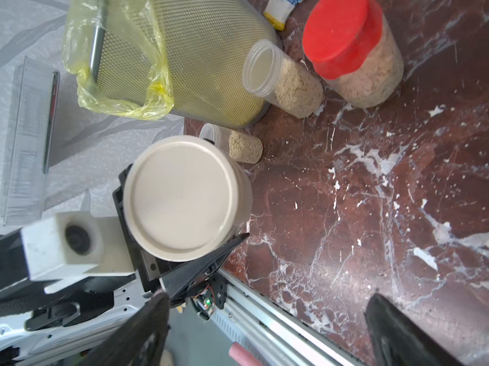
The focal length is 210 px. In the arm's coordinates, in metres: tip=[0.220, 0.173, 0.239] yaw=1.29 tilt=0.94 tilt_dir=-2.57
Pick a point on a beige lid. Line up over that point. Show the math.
Beige lid: at (183, 196)
Going straight down, the gripper lands at: (400, 242)
Gap right in the image ~ -0.070 m
Gap up in the image ~ 0.047 m
Image right, in the arm's axes = (cos(yaw), sin(yaw)) = (cos(1.29), sin(1.29)) = (0.277, 0.961)
Image up, in the arm's axes = (-sin(yaw), cos(yaw)) = (-0.961, 0.277)
Move = gap right * image right + gap up * image up = -0.070 * (0.277, 0.961) + 0.047 * (-0.961, 0.277) = (-0.065, -0.054) m
Goal = tip + move = (0.220, 0.173) + (-0.065, -0.054) = (0.155, 0.119) m
Distance to move = sqrt((-0.065)**2 + (-0.054)**2) = 0.085 m
Lined up to begin with (within 0.02 m)? 0.085 >= 0.02, so no
